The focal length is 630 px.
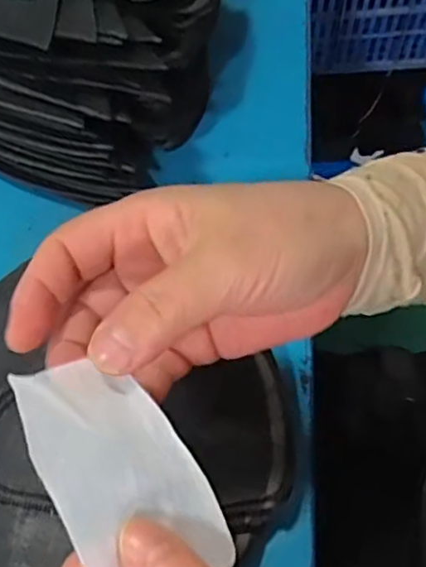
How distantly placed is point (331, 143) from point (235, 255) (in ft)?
2.864

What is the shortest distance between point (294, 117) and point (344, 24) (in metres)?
0.598

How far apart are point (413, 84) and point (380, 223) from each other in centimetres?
87.0

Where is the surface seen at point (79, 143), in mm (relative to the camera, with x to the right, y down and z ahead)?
(-77, -80, 356)

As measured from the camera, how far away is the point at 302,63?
451 mm

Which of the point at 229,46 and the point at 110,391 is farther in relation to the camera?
the point at 229,46

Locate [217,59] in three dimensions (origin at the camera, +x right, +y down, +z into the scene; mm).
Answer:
(1, -160, 457)

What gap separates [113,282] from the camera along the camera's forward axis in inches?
9.64

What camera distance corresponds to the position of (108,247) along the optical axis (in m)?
0.233

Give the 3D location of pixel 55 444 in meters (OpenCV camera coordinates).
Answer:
(-0.049, 0.050, 0.188)

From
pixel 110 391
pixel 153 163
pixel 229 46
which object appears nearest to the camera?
pixel 110 391

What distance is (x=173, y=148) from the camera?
16.50 inches

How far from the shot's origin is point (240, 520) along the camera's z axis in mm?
284

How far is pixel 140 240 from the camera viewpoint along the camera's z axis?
9.09 inches

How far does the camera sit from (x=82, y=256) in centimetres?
23.2

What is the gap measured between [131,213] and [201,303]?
0.152 feet

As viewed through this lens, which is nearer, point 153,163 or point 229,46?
point 153,163

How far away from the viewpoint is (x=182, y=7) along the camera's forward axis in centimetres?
36.8

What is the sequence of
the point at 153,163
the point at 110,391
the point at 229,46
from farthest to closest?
the point at 229,46, the point at 153,163, the point at 110,391

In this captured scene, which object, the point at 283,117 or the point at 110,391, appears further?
the point at 283,117

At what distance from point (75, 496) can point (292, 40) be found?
385 millimetres

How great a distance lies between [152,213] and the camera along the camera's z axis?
22.9cm

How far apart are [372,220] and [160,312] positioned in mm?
90
